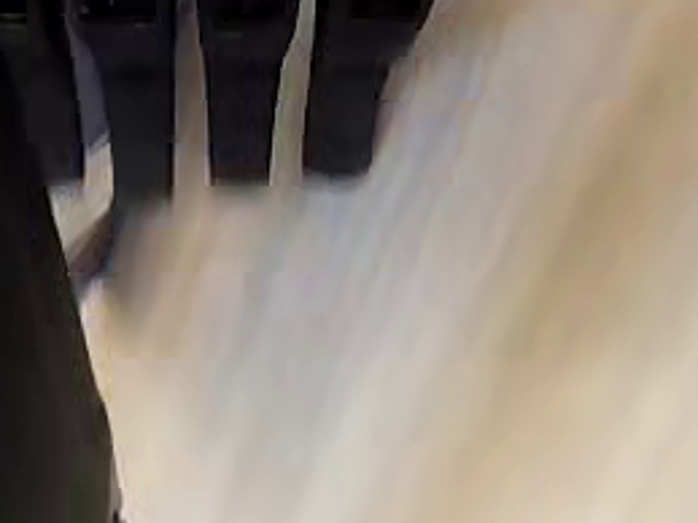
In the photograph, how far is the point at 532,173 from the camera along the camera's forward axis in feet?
0.394

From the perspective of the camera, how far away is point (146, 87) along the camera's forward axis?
115mm

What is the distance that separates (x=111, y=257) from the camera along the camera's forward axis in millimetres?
159

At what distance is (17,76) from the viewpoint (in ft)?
0.339

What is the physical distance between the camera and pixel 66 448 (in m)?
0.064

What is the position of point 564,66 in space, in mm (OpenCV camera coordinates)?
(28, -26, 114)

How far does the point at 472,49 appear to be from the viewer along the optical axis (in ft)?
0.390

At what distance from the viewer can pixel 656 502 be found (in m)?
0.125

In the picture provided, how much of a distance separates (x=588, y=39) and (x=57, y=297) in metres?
0.079

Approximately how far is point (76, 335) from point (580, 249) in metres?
0.077

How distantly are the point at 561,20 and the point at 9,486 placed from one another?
0.090m

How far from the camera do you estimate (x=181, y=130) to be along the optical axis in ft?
0.455

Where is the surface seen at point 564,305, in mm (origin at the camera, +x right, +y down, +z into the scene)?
(30, 6, 124)

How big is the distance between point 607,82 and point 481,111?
17 mm

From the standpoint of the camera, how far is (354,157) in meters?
0.128

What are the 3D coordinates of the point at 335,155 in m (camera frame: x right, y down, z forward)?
(-0.003, -0.017, 0.128)

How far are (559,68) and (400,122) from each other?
0.94 inches
